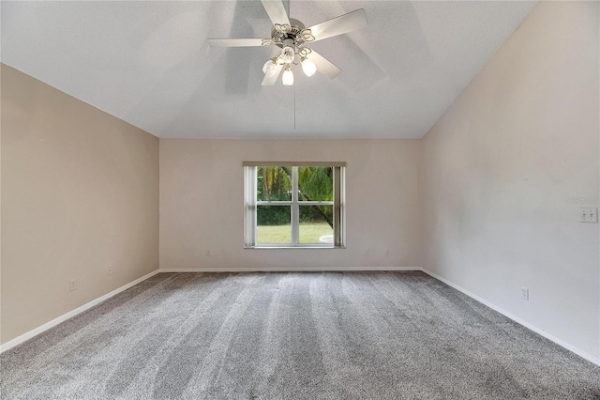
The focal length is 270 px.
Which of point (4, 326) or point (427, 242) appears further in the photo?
point (427, 242)

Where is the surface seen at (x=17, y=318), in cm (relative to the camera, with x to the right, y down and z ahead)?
(-234, 98, 224)

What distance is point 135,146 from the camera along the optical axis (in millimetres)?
3863

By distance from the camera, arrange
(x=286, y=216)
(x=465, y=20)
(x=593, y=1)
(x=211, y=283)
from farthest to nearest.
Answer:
(x=286, y=216) → (x=211, y=283) → (x=465, y=20) → (x=593, y=1)

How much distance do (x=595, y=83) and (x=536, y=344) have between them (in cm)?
205

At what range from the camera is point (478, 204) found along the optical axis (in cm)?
319

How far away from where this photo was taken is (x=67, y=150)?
2750mm

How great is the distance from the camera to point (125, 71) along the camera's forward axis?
274cm

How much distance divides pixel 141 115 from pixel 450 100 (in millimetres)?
4111

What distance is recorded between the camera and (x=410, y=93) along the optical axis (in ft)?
11.2

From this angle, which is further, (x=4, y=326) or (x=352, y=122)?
(x=352, y=122)

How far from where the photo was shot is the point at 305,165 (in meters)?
4.61

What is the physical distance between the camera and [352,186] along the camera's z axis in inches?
180

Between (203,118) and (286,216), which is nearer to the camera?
(203,118)

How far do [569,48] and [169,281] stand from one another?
505 cm

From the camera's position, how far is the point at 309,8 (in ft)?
7.54

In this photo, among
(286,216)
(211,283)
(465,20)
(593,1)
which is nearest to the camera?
(593,1)

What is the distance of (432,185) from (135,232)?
4.47 meters

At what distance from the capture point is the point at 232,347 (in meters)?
2.18

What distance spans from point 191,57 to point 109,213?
213 cm

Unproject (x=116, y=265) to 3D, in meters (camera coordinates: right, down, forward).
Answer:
(-2.36, 0.84, 3.48)

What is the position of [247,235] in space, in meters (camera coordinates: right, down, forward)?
(-0.90, 0.61, 4.70)

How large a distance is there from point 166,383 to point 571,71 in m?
3.72
